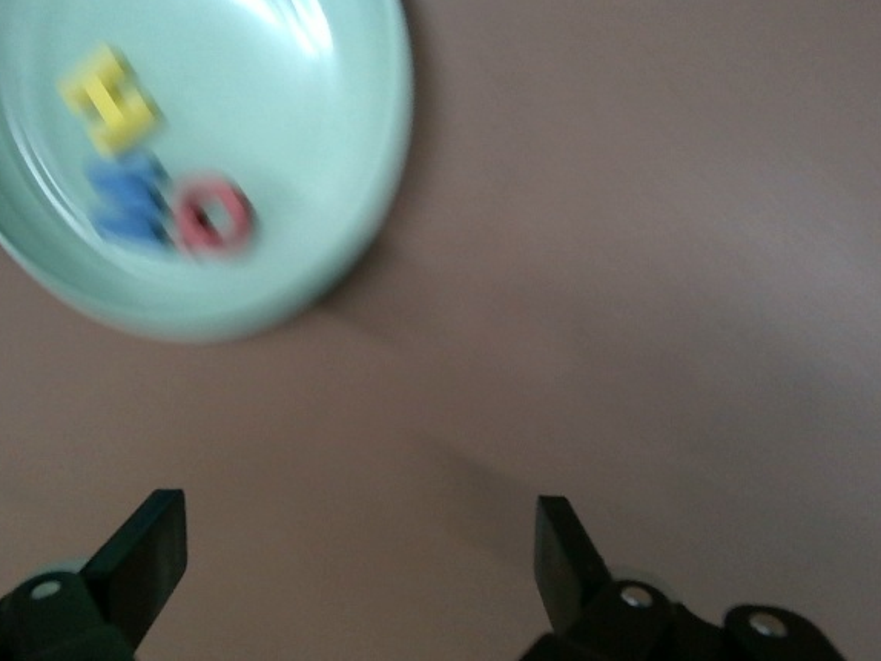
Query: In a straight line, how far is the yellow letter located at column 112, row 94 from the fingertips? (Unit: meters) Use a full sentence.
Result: The yellow letter located at column 112, row 94 sits 0.20 meters from the gripper's fingertips.
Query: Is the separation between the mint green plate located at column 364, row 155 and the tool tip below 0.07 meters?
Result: No.
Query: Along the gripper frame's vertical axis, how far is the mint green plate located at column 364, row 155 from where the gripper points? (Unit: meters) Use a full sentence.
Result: The TCP, moving up or down in the gripper's own frame to center on the mint green plate located at column 364, row 155, needs to go 0.11 meters up.
